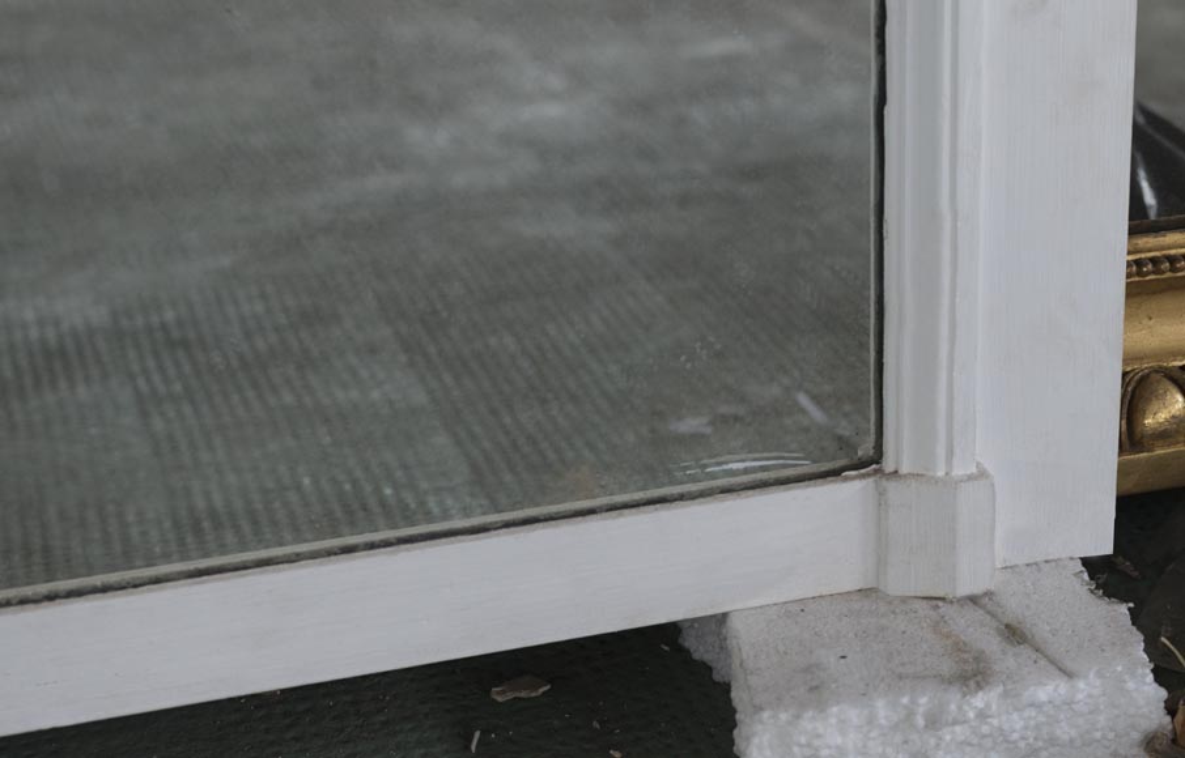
Input: To grasp the corner joint of frame, what opening width is needed (centimeters)? No need to be exact. Just the number.
Output: 7
